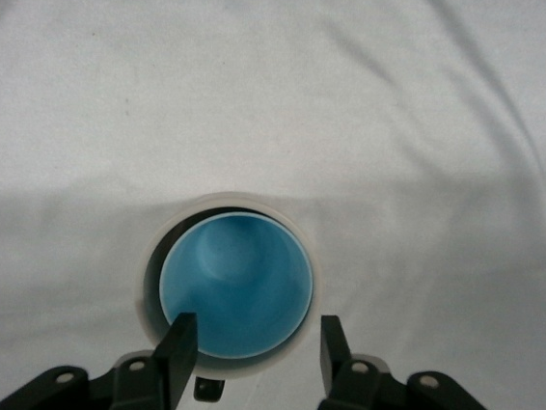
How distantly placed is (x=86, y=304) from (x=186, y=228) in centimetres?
13.7

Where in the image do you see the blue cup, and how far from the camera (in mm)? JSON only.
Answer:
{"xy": [235, 285], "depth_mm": 256}

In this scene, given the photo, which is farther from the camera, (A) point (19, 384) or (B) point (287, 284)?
(A) point (19, 384)

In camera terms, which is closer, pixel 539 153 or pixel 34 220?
pixel 34 220

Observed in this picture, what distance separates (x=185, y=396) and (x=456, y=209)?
9.90 inches

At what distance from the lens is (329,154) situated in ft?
0.889

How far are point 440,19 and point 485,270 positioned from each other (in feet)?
0.645

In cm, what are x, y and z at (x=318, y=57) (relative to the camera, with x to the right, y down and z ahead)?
(3.2, -10.4, 26.2)

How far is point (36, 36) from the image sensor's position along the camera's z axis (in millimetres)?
241

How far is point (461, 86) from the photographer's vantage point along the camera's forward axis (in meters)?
0.275

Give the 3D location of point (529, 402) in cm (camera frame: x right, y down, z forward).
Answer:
(21.9, 16.9, 31.4)

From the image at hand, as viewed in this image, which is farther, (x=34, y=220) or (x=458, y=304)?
(x=458, y=304)

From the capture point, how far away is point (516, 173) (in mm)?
288

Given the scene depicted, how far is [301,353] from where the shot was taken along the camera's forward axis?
0.287 meters

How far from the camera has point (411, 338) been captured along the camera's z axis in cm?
29.6

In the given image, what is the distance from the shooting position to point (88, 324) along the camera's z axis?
0.267 meters

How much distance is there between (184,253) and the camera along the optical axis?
21.9cm

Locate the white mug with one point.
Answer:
(229, 199)

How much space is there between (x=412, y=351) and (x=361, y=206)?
0.127m
